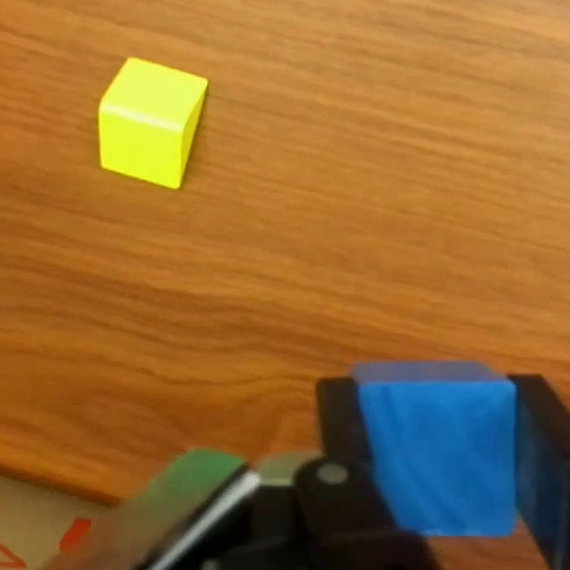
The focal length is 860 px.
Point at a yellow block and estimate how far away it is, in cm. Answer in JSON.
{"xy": [153, 95], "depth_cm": 28.6}
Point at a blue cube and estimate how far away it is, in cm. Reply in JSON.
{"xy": [434, 405], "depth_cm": 16.4}
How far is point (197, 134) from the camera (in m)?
0.299
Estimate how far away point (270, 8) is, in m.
0.292
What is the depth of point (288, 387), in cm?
30.6
